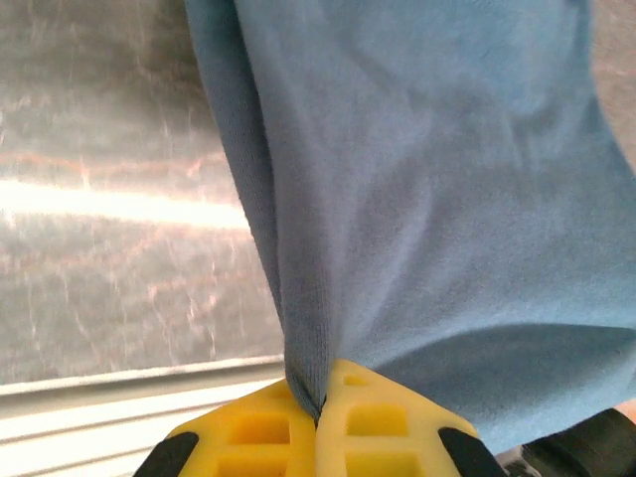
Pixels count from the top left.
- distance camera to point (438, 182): 21.0 cm
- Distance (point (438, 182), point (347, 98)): 7.0 cm
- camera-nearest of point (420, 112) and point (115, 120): Point (115, 120)
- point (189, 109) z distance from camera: 15.7 cm
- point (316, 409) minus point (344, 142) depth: -10.7 cm
